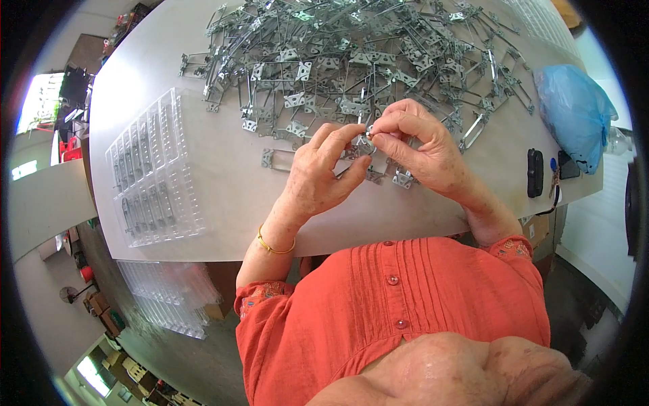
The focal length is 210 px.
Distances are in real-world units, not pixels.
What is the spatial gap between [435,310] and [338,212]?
8.92 inches

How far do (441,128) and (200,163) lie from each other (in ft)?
1.38

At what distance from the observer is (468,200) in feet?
0.71

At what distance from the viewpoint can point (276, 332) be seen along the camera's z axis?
9.13 inches

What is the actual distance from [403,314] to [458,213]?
0.805ft

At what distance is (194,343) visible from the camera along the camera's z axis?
1.73 meters

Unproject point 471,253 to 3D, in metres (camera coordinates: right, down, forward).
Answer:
(0.196, 0.061, 0.224)

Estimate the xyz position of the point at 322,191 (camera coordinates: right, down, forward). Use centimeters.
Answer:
(-0.4, -2.1, 25.2)

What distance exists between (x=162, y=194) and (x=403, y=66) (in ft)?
1.96

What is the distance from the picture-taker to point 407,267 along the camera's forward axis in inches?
9.35

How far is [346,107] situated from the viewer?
11.04 inches

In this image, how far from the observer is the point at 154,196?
400mm

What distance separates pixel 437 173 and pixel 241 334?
1.115 ft

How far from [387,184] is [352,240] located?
119 millimetres

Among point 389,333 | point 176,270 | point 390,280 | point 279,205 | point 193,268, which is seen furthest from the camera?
point 193,268

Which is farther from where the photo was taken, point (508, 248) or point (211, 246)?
point (211, 246)

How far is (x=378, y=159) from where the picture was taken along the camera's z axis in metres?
0.34

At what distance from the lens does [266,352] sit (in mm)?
207

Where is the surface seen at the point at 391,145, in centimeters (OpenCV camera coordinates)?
(7.4, -7.1, 22.0)

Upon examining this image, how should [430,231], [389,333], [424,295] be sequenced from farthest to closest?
1. [430,231]
2. [424,295]
3. [389,333]

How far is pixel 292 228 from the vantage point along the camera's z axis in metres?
0.29

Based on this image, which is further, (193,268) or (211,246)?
(193,268)

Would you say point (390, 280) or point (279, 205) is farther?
point (279, 205)
